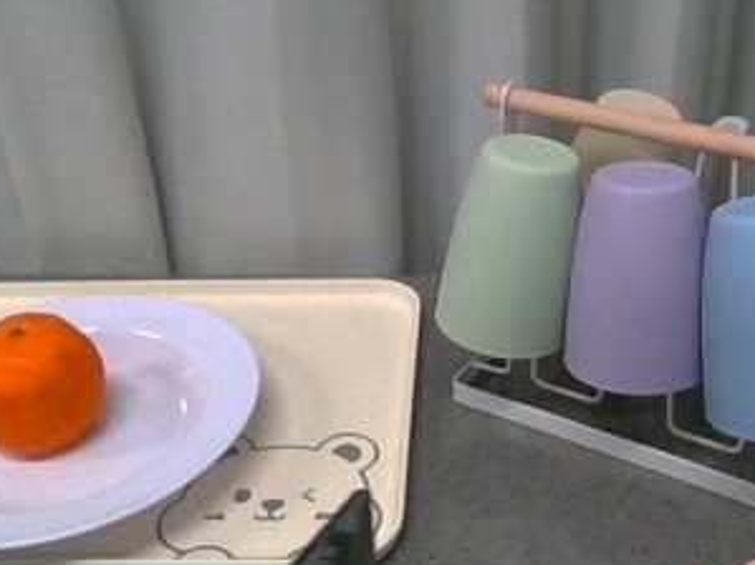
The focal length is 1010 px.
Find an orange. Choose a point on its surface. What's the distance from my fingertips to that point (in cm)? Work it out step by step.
Where the fingertips would meet: pixel (549, 514), depth ~ 10.0 cm
Orange: pixel (29, 372), depth ~ 53.7 cm
Ahead = object depth - fingertip depth = 53.7 - 10.0 = 43.7 cm
Right of the fingertips ~ -24.5 cm
Down from the fingertips ~ 2.2 cm
Distance = sqrt(ahead**2 + right**2 + down**2) = sqrt(43.7**2 + (-24.5)**2 + 2.2**2) = 50.1 cm
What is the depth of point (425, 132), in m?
0.73
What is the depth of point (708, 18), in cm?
68.6
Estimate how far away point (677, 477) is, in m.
0.56
